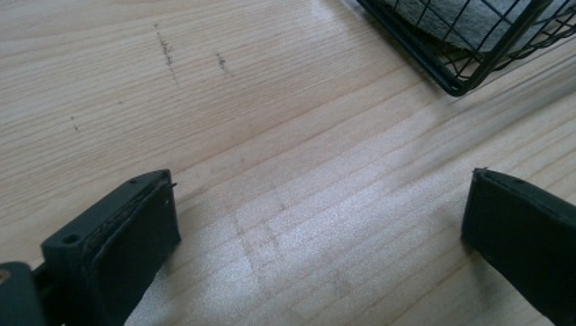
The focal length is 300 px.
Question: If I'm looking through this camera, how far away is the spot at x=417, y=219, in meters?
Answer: 0.100 meters

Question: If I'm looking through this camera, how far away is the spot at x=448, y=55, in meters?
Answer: 0.132 meters

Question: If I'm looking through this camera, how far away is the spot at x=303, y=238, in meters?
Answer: 0.097 meters

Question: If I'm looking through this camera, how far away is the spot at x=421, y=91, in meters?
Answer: 0.124 meters

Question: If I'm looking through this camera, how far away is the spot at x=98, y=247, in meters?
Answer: 0.056 meters

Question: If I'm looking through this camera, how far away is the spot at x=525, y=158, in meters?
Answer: 0.109 meters

